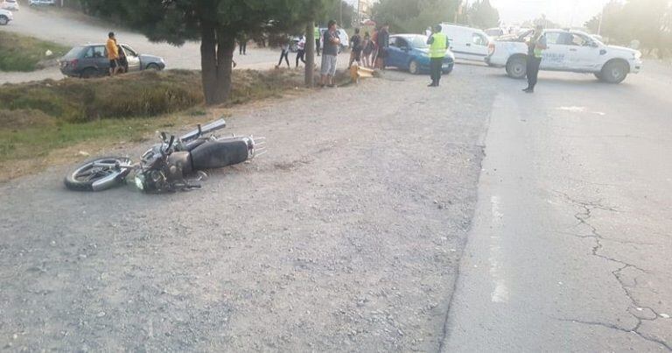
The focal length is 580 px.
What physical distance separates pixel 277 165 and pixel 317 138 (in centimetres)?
179

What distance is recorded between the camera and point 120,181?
6684 mm

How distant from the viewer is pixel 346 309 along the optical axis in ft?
13.2

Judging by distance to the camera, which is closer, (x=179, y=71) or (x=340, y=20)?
(x=179, y=71)

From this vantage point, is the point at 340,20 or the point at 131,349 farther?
the point at 340,20

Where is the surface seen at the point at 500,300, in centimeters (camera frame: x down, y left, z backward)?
(89, -118, -421)

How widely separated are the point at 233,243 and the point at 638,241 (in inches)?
147

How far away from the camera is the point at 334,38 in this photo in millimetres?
16312

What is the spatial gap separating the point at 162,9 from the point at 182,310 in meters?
10.5

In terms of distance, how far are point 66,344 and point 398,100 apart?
11.4 metres

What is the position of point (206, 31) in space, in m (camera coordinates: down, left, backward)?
(-3.51, 3.12, -14.09)

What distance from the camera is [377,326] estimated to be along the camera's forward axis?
381cm

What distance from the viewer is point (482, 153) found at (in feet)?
28.4

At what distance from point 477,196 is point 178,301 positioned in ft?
12.3

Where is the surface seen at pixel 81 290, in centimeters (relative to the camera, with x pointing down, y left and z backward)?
(81, 181, -415)

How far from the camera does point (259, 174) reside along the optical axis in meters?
7.29

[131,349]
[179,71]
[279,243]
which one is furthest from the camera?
[179,71]

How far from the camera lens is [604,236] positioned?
5.54m

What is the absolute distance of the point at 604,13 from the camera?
78125 millimetres

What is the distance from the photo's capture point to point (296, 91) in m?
15.7

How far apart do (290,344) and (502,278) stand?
1.85 m

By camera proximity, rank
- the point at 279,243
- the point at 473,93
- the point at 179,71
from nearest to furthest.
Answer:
the point at 279,243, the point at 473,93, the point at 179,71

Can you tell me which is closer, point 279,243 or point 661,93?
point 279,243
